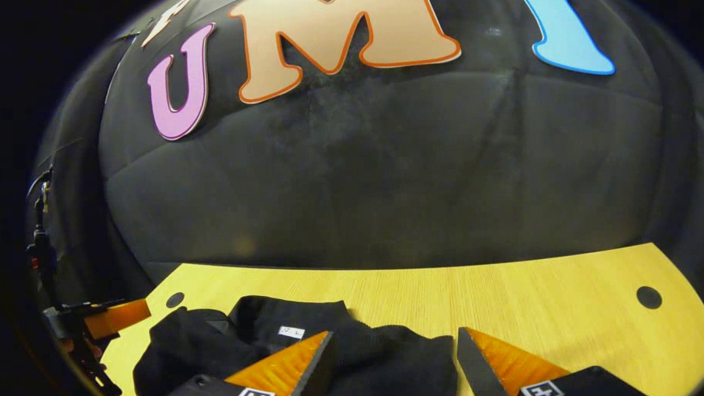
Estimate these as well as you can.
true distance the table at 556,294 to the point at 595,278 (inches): 3.1
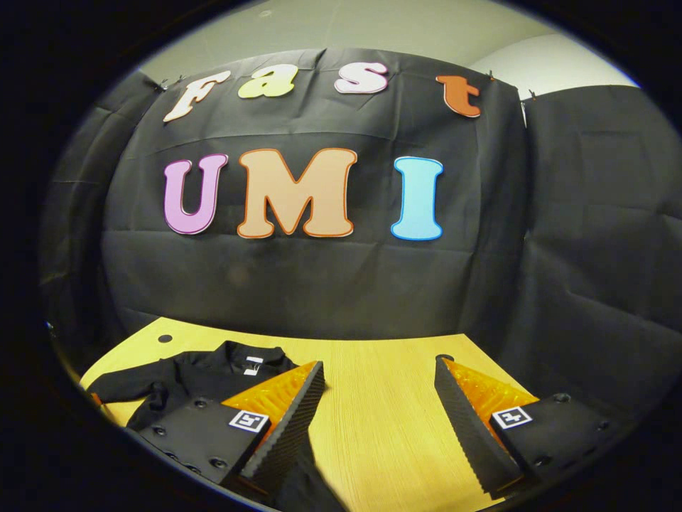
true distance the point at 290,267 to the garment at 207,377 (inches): 16.5
